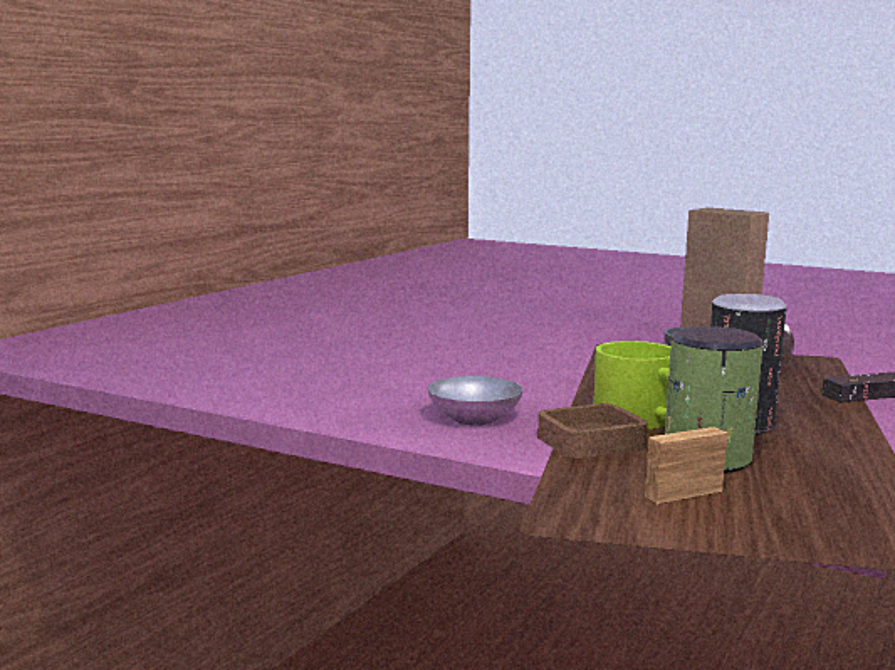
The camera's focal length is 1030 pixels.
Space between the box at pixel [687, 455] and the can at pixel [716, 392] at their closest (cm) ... 2.6
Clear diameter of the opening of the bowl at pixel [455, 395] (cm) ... 8.8
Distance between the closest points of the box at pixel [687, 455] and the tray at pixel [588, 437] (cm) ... 9.6
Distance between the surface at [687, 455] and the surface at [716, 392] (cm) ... 7.3
